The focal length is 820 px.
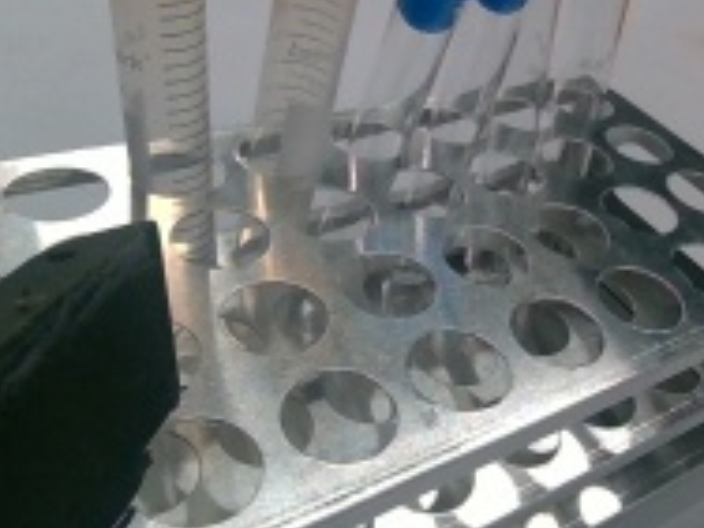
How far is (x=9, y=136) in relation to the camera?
0.305 m

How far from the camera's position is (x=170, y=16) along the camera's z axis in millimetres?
147

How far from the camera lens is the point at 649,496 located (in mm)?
194

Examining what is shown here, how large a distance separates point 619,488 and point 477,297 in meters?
0.075

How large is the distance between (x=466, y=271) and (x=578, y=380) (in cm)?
3.3

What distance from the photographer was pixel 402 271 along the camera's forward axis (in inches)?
6.38

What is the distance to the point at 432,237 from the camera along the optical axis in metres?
0.171

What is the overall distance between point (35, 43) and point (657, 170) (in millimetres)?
267

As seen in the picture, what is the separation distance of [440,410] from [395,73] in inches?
3.17

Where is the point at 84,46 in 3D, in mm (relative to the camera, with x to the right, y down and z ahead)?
(-109, -91, 359)

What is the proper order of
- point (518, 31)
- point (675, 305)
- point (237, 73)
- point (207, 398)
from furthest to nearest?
point (237, 73) → point (518, 31) → point (675, 305) → point (207, 398)

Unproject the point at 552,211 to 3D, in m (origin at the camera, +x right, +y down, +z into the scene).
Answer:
(0.046, -0.012, 0.183)

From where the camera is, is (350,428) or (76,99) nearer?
(350,428)

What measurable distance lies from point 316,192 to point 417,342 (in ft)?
0.154

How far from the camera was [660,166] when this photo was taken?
0.670 feet

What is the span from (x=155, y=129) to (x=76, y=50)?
21.8 cm

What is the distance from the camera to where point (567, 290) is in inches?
6.39

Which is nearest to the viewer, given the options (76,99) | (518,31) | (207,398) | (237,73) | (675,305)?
(207,398)

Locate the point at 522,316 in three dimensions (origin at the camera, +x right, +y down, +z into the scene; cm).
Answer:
(3.4, 1.0, 15.7)

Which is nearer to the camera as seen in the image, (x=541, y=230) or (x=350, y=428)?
(x=350, y=428)

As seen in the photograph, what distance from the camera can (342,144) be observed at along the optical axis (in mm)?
194

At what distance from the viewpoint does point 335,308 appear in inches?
6.02
